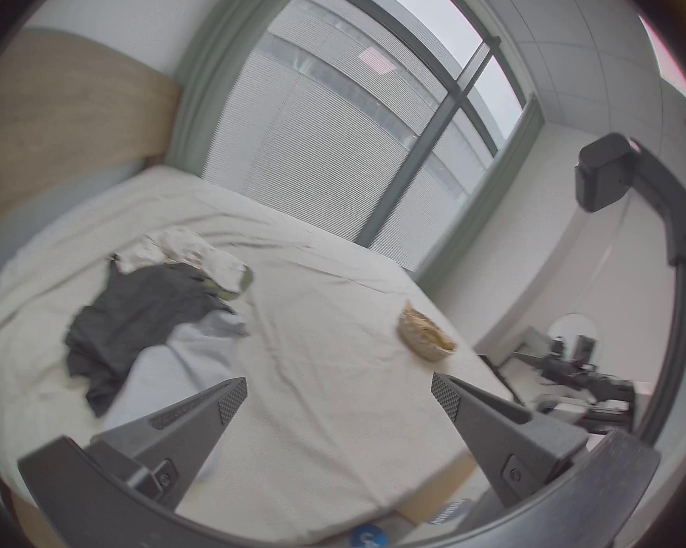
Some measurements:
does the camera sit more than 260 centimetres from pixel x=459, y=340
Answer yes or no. no
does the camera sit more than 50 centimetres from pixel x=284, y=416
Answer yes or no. no
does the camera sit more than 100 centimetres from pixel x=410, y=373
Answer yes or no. no
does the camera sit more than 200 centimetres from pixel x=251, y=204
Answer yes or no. no
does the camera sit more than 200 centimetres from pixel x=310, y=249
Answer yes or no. no
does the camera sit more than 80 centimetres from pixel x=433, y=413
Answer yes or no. no
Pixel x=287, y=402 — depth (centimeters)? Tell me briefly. 32.8 centimetres or so.
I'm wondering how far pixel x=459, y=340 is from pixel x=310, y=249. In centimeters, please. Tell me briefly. About 101.0 centimetres apart.
